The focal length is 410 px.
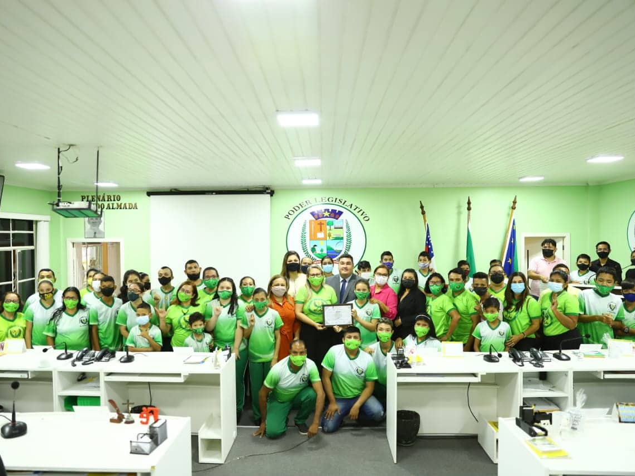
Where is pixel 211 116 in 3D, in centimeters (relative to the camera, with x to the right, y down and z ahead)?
(-79, -91, 304)

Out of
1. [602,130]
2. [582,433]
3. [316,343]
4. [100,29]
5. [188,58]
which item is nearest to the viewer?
[100,29]

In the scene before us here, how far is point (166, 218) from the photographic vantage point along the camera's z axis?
27.3ft

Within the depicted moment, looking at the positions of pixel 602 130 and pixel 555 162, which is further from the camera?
pixel 555 162

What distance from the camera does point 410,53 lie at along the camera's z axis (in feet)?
6.68

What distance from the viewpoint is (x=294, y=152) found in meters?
4.53

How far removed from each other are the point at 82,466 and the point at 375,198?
6862mm

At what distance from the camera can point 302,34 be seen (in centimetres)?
180

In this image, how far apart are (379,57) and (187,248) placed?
700 centimetres

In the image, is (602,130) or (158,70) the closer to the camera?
(158,70)

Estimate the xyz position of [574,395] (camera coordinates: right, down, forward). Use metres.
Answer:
(2.49, 1.53, 4.05)

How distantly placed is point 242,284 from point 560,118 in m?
3.55

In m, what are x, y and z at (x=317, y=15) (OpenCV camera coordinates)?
(0.00, -0.89, 1.63)

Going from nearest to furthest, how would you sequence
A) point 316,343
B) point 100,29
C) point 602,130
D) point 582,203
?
1. point 100,29
2. point 602,130
3. point 316,343
4. point 582,203

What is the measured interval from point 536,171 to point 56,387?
6867 millimetres

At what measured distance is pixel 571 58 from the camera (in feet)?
7.03

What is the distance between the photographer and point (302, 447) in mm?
4021

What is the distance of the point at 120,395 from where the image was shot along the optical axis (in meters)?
4.03

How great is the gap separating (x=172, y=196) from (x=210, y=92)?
6207 mm

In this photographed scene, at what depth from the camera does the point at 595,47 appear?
79.3 inches

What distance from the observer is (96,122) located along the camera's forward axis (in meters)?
3.14

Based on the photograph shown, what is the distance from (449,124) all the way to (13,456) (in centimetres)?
384

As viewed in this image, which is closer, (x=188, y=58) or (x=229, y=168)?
(x=188, y=58)
